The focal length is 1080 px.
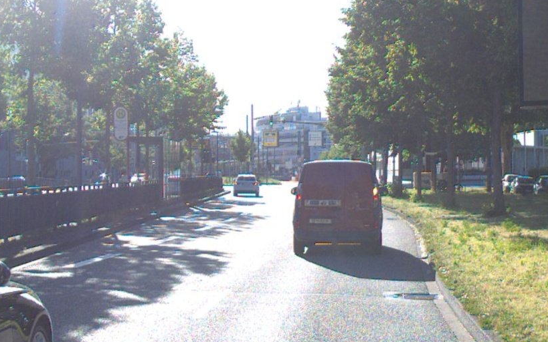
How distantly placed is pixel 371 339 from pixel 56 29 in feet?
47.4

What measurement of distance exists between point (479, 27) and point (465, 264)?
2125 centimetres

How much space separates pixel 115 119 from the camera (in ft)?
127

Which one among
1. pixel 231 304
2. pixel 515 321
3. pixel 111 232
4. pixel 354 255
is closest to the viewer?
pixel 515 321

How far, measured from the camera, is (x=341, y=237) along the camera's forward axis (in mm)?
20127

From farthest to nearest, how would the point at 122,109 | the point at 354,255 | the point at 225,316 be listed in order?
the point at 122,109 → the point at 354,255 → the point at 225,316

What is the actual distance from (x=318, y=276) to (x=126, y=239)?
9576 mm

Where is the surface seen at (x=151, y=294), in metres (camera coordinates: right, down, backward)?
(-1.61, 1.55, -14.34)

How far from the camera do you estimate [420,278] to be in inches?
668

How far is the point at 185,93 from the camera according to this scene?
146 feet

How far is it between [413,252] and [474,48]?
44.6 feet

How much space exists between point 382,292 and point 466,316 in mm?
3055

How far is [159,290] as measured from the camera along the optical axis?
1479cm

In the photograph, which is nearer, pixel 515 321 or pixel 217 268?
pixel 515 321

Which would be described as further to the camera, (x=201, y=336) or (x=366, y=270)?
(x=366, y=270)

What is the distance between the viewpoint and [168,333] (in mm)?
10790

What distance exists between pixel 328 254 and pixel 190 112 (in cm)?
3297

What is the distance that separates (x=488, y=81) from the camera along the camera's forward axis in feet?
117

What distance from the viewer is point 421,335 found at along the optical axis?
35.9ft

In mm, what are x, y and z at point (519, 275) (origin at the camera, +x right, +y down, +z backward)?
(3330, 1355, -14525)

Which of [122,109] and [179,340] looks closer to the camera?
[179,340]

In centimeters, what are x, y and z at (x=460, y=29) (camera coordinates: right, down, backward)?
(586, -423, -3365)

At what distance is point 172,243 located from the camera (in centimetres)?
2475
